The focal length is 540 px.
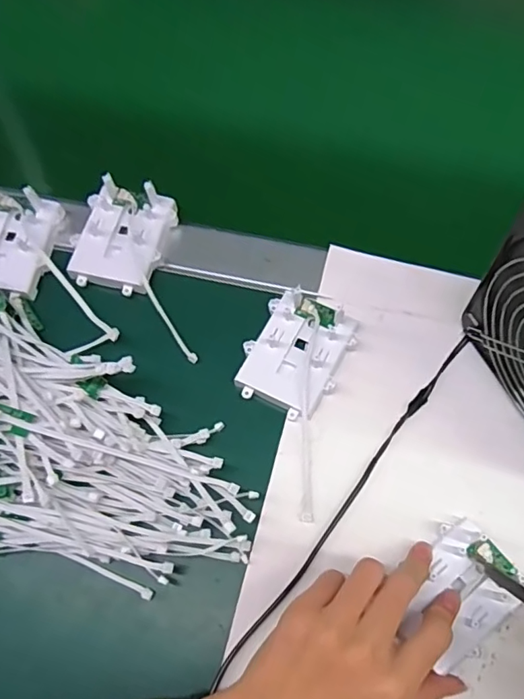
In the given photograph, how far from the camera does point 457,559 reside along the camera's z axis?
0.31 m

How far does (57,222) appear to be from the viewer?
448 millimetres

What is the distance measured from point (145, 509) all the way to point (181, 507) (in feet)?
0.08

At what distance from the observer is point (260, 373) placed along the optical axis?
381 millimetres

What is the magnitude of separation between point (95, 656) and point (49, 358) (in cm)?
19.9

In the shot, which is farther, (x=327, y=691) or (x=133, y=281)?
(x=133, y=281)

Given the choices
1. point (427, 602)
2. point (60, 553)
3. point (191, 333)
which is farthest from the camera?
point (191, 333)

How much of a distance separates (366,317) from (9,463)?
0.27m

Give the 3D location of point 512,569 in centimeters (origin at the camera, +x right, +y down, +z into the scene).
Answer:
(15.6, 13.7, 30.7)

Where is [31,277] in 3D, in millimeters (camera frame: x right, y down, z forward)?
(-170, -50, 424)

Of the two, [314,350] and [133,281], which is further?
[133,281]

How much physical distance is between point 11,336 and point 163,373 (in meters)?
0.10

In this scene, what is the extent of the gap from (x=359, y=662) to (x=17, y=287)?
1.141 feet

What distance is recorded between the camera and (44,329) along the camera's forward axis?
411mm

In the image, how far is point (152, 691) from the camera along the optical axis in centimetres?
29.9

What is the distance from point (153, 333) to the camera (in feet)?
1.32

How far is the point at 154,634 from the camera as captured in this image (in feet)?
1.03

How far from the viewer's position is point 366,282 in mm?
410

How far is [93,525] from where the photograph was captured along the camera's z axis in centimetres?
33.2

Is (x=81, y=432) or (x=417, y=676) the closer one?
(x=417, y=676)

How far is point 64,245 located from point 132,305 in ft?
0.27

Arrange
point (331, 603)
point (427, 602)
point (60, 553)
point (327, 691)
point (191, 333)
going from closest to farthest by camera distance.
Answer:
point (327, 691)
point (331, 603)
point (427, 602)
point (60, 553)
point (191, 333)

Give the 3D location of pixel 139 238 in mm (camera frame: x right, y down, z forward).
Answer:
(-91, -79, 429)
